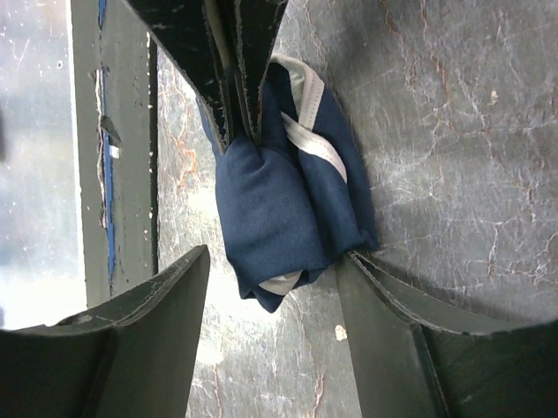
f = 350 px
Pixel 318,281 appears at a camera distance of 16.3 centimeters.
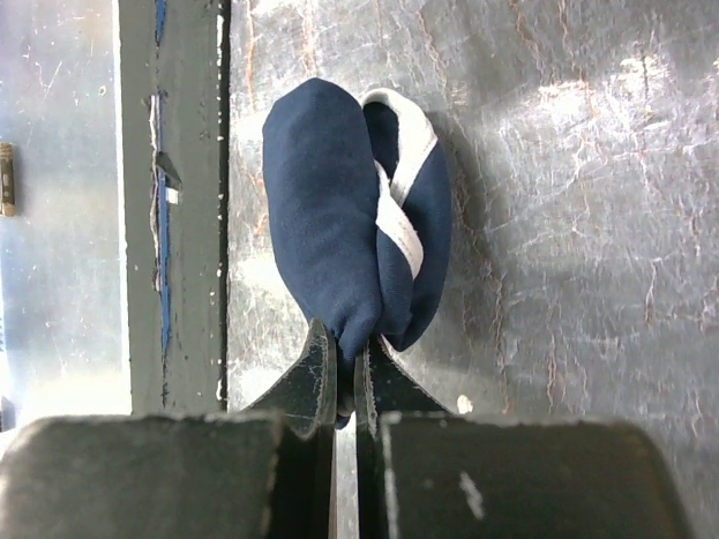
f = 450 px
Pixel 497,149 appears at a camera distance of 15.4 centimeters.
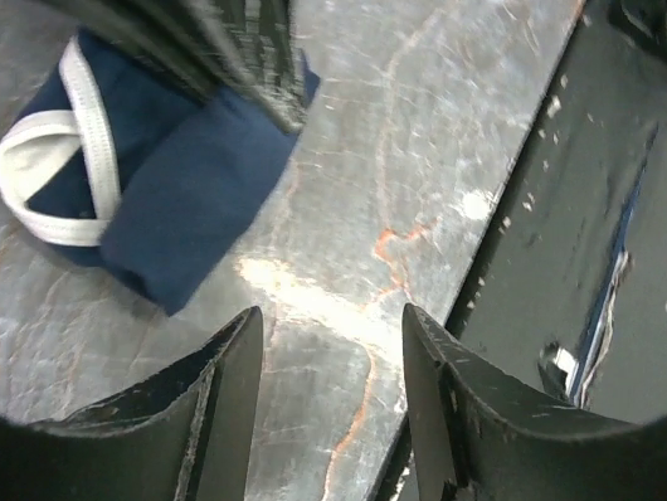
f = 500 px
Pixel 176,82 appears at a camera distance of 16.3 centimeters.
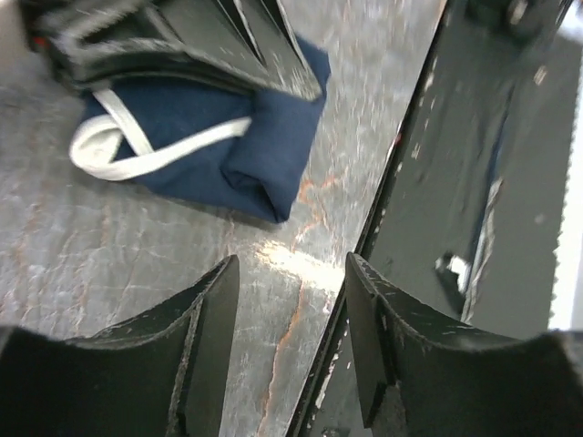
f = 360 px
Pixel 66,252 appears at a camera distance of 17.1 centimeters.
